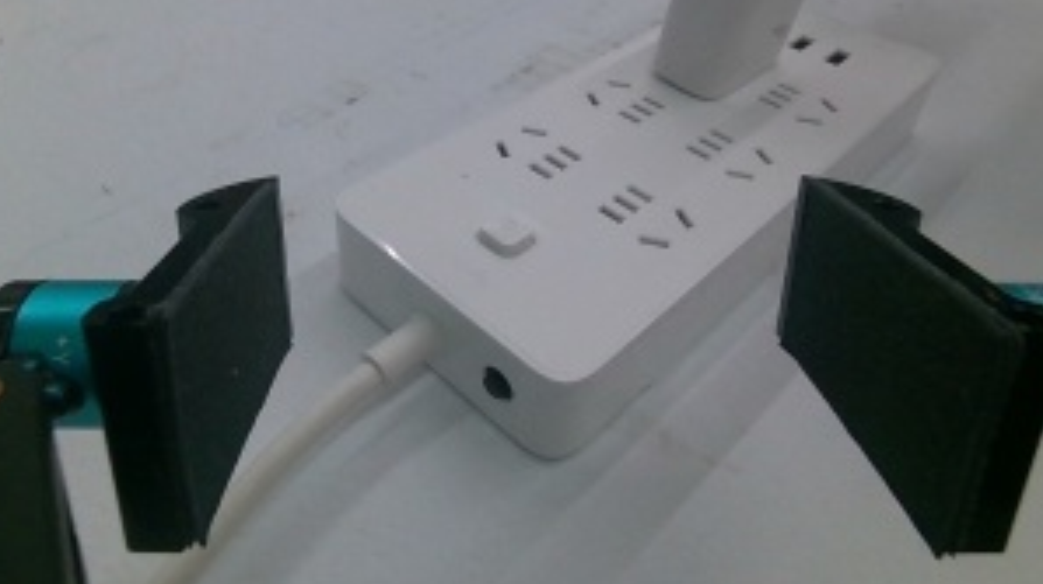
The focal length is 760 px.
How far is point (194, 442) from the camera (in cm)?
7.7
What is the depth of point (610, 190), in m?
0.211
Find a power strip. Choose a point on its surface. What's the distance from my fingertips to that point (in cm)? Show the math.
Where the fingertips would meet: pixel (534, 270), depth ~ 11.4 cm
Power strip: pixel (575, 232), depth ~ 19.7 cm
Ahead = object depth - fingertip depth = 19.7 - 11.4 = 8.3 cm
Right of the fingertips ~ 1.8 cm
Down from the fingertips ~ -0.4 cm
Total distance = sqrt(ahead**2 + right**2 + down**2) = sqrt(8.3**2 + 1.8**2 + (-0.4)**2) = 8.5 cm
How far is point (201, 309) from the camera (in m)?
0.079
